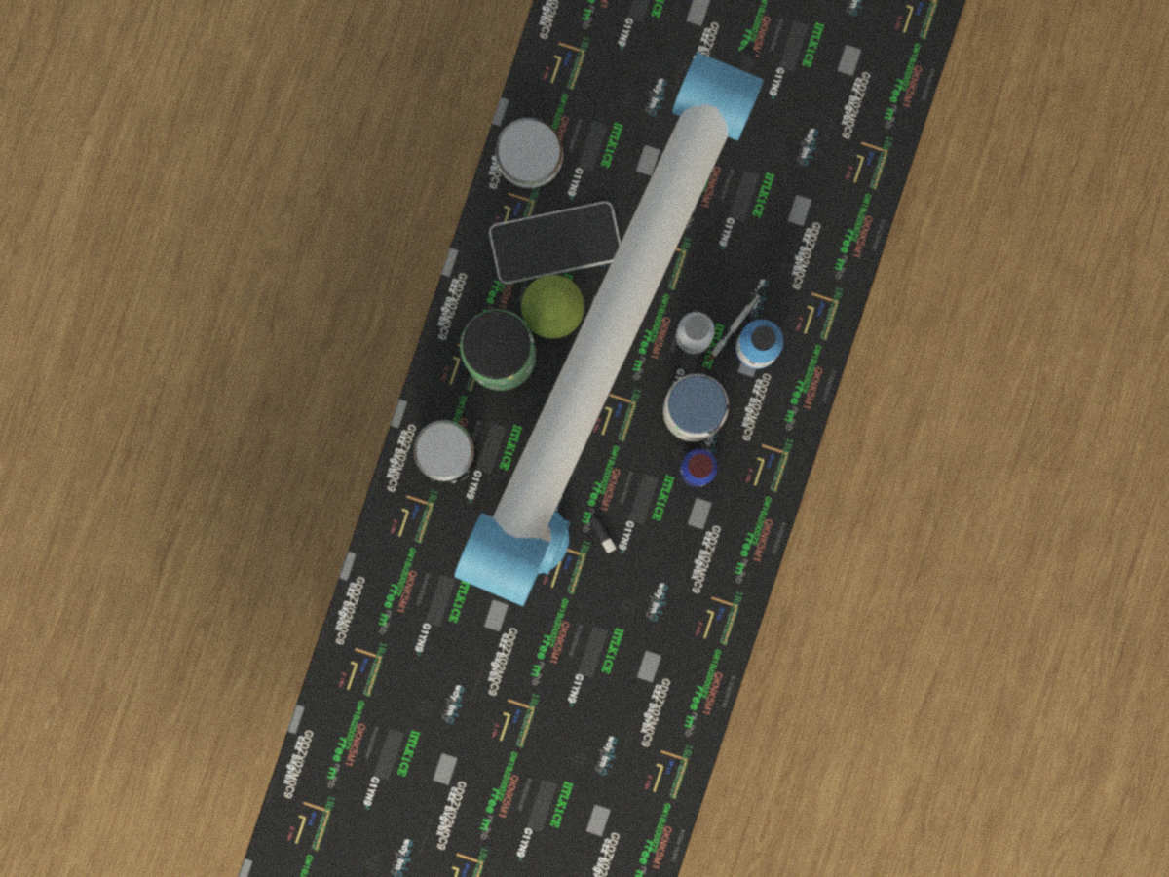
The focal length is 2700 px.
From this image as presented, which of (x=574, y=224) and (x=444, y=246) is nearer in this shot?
(x=574, y=224)

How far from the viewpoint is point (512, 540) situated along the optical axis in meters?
2.646

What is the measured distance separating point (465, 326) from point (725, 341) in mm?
330

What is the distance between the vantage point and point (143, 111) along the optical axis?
4392 mm

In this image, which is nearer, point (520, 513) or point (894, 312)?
point (520, 513)

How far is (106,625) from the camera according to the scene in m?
4.346

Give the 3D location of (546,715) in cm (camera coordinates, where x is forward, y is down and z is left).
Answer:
(339.3, 34.8, 4.7)

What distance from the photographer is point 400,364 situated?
14.329 feet

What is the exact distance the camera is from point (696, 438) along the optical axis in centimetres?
335.0

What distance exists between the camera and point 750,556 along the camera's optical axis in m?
3.404

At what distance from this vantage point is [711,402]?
3.291 metres

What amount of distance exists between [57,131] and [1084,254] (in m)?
1.679

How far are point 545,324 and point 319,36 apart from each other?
1.223 m

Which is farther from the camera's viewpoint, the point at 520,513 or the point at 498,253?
the point at 498,253

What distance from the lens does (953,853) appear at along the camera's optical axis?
4322mm

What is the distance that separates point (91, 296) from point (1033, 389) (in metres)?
1.532

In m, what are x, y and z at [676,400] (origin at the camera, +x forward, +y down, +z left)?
(3.291, -0.046, -0.112)
